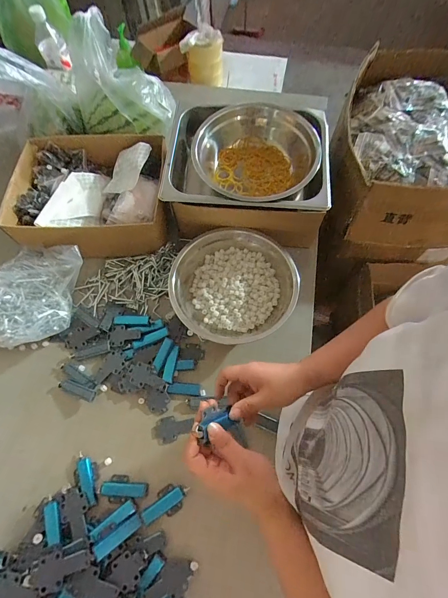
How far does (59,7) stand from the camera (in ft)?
3.178

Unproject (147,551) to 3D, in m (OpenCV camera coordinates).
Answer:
(-0.122, 0.400, 0.476)

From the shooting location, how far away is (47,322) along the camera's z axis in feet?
1.952

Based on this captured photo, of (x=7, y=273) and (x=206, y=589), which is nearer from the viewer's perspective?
(x=206, y=589)

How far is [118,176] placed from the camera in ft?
2.274

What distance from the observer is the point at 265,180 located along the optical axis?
2.146 ft

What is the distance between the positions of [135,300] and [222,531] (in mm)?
455

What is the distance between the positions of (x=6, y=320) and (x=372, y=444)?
631 millimetres

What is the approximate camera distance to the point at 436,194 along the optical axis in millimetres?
570

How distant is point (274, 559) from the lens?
321mm

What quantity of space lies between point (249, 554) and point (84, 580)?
250 millimetres

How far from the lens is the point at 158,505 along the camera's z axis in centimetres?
50.6

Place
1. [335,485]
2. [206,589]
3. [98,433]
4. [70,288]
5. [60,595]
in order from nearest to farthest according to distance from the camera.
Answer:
[335,485] < [60,595] < [206,589] < [98,433] < [70,288]

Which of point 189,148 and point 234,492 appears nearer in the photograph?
point 234,492

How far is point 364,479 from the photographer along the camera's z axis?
262 mm

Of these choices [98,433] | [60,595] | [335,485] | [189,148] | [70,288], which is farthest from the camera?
[189,148]

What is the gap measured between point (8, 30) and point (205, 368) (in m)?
1.270

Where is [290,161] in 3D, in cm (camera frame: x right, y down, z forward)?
(14.9, -30.6, 67.0)

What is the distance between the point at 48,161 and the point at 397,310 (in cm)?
78.3

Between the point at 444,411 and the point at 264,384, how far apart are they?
204 millimetres

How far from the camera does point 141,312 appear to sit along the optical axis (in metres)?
0.647

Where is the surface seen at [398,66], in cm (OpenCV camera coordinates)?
(50.8, -67.8, 87.7)
